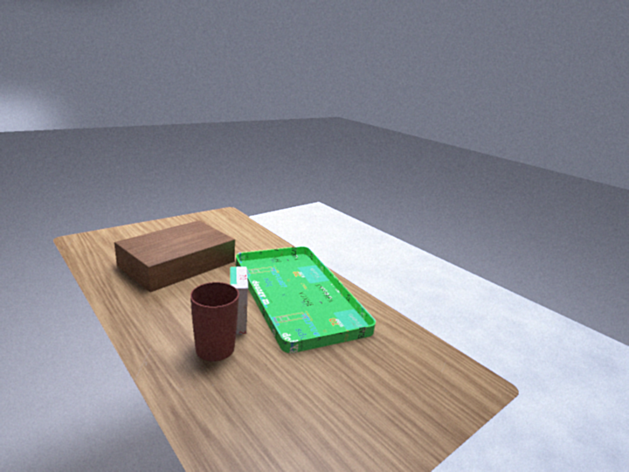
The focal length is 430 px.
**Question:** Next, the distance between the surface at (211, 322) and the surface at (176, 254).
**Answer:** 0.204 m.

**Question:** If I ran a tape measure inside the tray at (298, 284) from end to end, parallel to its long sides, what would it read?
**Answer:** 0.246 m.

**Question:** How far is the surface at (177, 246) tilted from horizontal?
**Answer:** 0 deg.

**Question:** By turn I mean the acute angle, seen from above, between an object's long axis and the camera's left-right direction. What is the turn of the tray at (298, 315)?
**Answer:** 66 deg.

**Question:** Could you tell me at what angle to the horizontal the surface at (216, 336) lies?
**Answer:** 87 deg.

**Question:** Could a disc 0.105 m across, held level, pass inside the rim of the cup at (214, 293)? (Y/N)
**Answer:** N.

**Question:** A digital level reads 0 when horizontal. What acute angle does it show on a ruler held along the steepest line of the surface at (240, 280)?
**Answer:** 0 deg.

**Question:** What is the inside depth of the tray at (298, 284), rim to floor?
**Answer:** 0.016 m.

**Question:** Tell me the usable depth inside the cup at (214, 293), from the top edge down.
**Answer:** 0.074 m.

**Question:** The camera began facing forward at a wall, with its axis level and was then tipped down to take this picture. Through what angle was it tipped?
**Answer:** 24 deg.

